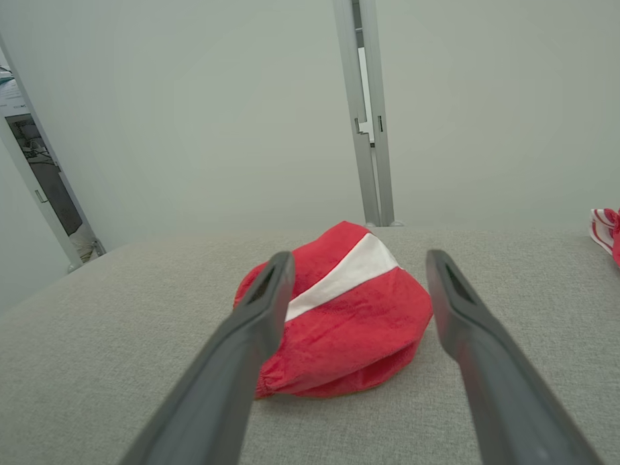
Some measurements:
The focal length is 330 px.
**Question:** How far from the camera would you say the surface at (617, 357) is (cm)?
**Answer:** Looking through the camera, the surface at (617, 357) is about 21.8cm away.

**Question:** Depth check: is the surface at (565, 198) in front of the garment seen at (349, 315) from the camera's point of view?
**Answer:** no

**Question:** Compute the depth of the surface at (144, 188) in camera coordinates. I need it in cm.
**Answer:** In this image, the depth of the surface at (144, 188) is roughly 108.9cm.

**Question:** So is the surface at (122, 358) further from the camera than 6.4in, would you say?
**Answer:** yes

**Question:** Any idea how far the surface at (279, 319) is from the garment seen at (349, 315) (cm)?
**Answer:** The 3D distance between the surface at (279, 319) and the garment seen at (349, 315) comes to 15.3cm.

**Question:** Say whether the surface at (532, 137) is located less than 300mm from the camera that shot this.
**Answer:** no

